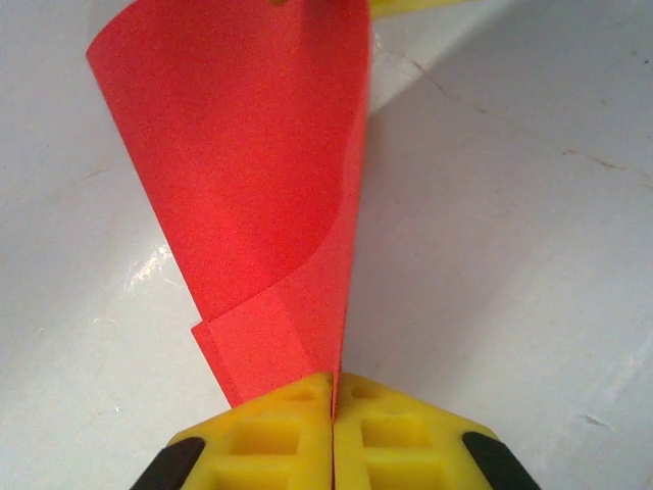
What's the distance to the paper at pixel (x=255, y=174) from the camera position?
12.1 centimeters from the camera.
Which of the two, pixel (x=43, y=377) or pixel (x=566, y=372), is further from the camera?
Looks like pixel (x=43, y=377).
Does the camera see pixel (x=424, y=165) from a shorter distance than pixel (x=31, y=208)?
Yes
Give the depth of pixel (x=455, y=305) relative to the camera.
Somewhere near 10.6 centimeters.
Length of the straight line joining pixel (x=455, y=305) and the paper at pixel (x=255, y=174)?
That's roughly 6.8 centimeters.
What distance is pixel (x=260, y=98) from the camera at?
12.4 centimeters, roughly.
